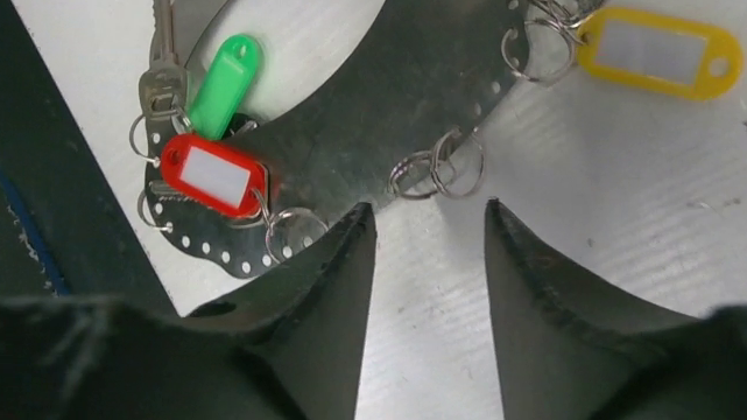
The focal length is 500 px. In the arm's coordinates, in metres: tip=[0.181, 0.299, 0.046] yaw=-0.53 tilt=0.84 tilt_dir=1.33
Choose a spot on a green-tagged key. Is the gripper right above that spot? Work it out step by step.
Green-tagged key: at (227, 79)
Where the gripper would land: (455, 197)
Error right in the image ≈ -0.088 m
Error up in the image ≈ 0.043 m
Image right, in the arm's axes = (cos(yaw), sin(yaw)) = (cos(-0.53), sin(-0.53)) = (0.863, -0.506)
Image up, in the arm's axes = (-sin(yaw), cos(yaw)) = (0.506, 0.863)
Move = error right × image right + error up × image up = -0.088 × (0.863, -0.506) + 0.043 × (0.506, 0.863) = (-0.054, 0.082) m
New position = tip + move = (0.181, 0.299) + (-0.054, 0.082) = (0.127, 0.381) m
Length of the move = √((-0.054)² + 0.082²) = 0.098 m
Lined up (within 0.02 m)? 0.098 ≥ 0.02, so no
